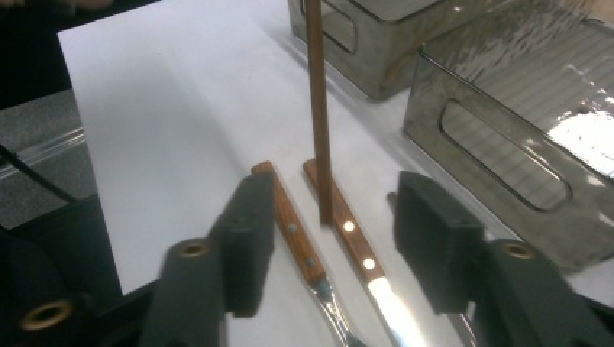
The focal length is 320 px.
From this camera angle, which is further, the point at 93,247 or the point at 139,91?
the point at 139,91

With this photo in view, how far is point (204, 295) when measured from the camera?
0.180 feet

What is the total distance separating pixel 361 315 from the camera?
0.185 m

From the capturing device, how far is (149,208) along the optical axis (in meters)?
0.236

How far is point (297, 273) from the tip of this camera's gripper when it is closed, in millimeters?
105

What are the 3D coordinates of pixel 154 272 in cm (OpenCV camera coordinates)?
(-10.1, 6.5, 20.8)

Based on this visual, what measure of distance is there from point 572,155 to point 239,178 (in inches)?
7.98

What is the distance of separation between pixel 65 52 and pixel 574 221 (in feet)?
1.588

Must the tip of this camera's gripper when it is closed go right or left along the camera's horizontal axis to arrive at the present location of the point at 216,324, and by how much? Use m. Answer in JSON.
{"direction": "left", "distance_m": 0.024}

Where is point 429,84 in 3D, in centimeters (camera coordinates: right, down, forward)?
(8.0, -5.8, 20.2)

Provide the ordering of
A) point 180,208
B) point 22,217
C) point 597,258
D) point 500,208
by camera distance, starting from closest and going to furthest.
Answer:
point 597,258
point 500,208
point 180,208
point 22,217

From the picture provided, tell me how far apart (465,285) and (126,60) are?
0.385 m

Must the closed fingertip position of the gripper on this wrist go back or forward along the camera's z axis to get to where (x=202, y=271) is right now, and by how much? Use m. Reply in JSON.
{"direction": "back", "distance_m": 0.051}

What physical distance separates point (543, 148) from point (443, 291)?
0.124 m

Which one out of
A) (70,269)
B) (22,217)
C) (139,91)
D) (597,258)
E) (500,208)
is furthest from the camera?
(22,217)

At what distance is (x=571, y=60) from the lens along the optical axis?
0.944ft

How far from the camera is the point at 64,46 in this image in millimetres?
362

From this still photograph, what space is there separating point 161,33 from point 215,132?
17.9cm

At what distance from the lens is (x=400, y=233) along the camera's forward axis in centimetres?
9.8

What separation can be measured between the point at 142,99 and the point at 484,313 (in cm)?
32.5

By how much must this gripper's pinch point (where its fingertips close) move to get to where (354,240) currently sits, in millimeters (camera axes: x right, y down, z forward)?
(22, 34, 88)

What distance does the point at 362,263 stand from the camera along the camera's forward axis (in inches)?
7.57

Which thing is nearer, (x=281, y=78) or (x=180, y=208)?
(x=180, y=208)

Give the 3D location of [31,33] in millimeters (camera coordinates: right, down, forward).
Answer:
(-875, -449, 996)

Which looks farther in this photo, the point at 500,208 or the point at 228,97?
the point at 228,97

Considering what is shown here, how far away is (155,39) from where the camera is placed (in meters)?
0.357

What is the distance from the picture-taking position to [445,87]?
0.191 m
